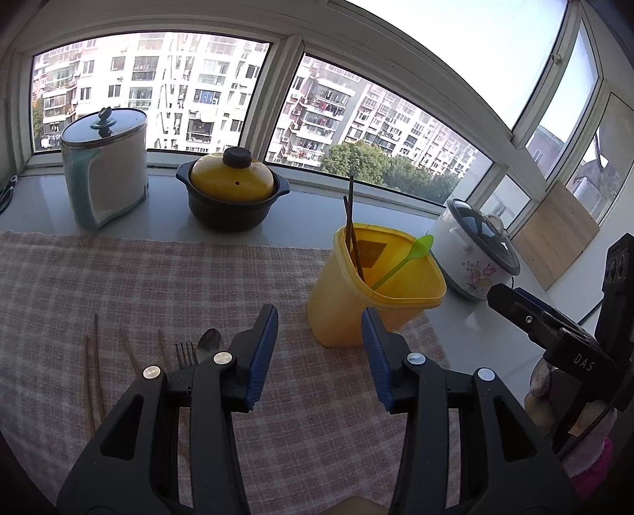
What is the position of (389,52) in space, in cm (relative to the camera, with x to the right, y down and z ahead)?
(14.4, -39.8, 35.8)

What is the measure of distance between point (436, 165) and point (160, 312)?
0.843 meters

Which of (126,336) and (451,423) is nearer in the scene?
(126,336)

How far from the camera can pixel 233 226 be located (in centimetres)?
37.9

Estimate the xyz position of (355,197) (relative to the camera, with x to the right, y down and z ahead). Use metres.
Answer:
(0.105, -0.146, 0.672)

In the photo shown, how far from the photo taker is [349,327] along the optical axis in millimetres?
266

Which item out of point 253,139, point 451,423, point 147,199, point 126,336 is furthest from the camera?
point 253,139

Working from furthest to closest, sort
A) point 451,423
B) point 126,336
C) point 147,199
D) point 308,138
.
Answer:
1. point 308,138
2. point 147,199
3. point 451,423
4. point 126,336

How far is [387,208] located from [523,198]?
109.5 centimetres

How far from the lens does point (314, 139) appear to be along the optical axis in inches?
21.85

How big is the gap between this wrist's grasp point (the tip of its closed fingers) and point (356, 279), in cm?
10.1

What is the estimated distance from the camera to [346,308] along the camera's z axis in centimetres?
24.8

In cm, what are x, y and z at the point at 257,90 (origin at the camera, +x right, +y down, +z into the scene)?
(-12.2, -32.2, 40.6)

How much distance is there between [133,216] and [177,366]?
273mm

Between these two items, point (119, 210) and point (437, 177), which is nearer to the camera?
point (119, 210)

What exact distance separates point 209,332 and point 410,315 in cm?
23.5

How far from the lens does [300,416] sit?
0.772 ft

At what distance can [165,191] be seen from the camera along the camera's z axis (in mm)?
405

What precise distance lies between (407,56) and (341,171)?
36.4cm

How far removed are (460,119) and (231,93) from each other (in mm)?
587

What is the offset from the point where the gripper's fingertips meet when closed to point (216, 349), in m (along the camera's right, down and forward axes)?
(-0.118, 0.081, 0.119)

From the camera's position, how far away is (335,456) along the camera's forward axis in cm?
20.8

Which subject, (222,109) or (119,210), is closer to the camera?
(119,210)

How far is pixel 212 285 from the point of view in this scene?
0.314 metres

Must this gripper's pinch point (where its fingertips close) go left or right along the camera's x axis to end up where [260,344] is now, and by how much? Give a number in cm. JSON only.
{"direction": "left", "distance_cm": 2.2}

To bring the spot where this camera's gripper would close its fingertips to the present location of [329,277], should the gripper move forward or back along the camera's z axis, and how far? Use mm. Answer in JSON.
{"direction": "forward", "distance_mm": 149}

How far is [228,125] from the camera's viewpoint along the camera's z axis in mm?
465
